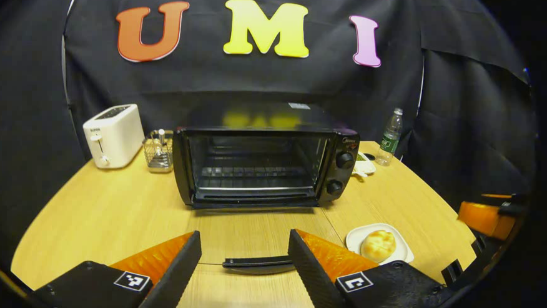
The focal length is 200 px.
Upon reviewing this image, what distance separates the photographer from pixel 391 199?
18.33 inches

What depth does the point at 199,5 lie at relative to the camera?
1.762 ft

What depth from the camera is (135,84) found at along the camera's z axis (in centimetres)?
60.0

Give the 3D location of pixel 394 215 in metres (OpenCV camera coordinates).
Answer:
(0.304, 0.172, 0.408)

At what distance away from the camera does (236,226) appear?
359mm

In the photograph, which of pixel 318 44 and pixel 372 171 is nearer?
pixel 372 171

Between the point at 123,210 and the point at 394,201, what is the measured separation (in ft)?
2.19

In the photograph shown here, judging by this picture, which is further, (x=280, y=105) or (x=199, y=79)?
(x=199, y=79)

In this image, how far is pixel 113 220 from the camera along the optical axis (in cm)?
29.2

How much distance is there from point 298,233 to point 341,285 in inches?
2.91

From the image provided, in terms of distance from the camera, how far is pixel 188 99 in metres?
0.70

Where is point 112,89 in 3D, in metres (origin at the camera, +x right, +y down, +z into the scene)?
(-0.637, -0.295, 0.563)

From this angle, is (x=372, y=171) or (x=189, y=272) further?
(x=372, y=171)

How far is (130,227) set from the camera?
0.29m

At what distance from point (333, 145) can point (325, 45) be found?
0.63 meters

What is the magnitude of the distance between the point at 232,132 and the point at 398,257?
0.42 m

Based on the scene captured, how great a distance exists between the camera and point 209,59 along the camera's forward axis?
65.8 centimetres

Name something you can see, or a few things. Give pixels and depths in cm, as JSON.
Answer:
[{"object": "door handle", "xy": [258, 262], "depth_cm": 24.9}]
